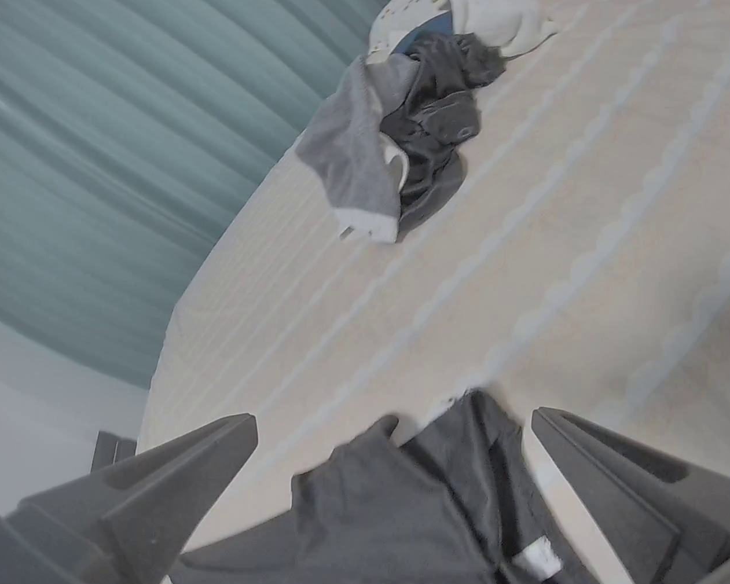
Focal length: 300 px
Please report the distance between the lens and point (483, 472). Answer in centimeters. 16 cm
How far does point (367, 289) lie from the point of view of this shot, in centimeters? 33 cm
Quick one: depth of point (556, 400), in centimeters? 16 cm
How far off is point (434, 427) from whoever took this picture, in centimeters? 20 cm
